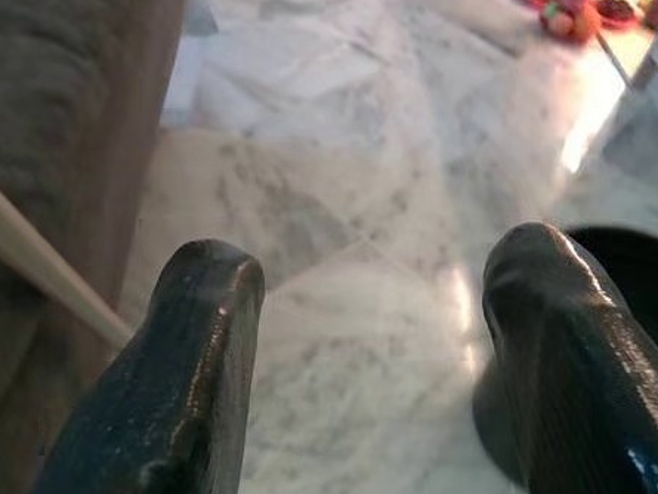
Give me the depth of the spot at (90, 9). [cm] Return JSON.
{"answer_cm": 45.3}
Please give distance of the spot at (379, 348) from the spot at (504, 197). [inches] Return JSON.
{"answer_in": 18.0}
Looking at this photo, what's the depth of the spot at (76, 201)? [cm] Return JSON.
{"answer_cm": 36.7}
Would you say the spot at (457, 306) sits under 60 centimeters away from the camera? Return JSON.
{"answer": false}
